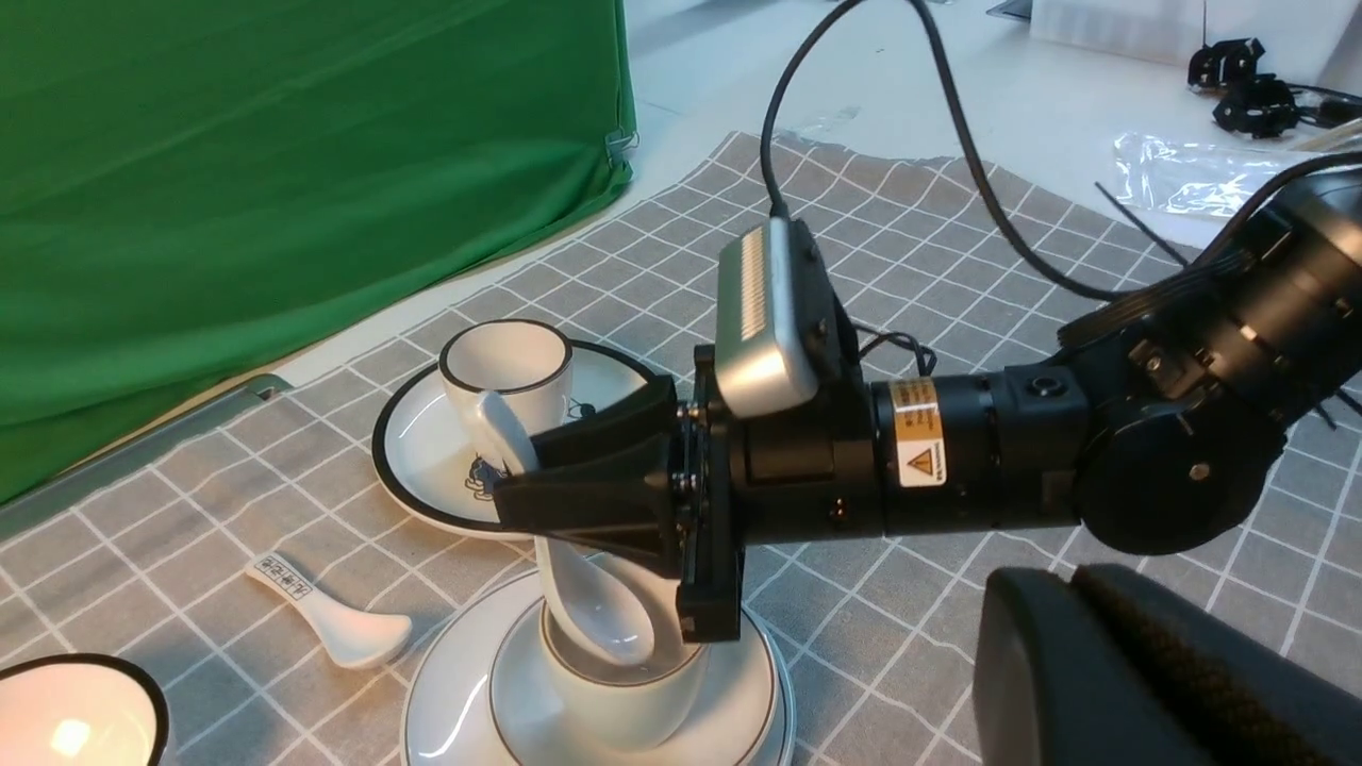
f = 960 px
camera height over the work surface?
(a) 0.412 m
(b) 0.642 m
(a)
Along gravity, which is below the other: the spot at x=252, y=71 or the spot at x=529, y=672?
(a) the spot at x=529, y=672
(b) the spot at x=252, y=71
(a)
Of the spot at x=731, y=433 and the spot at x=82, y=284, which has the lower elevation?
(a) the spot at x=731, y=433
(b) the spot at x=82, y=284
(b)
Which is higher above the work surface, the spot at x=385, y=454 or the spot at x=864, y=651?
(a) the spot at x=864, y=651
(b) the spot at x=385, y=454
(b)
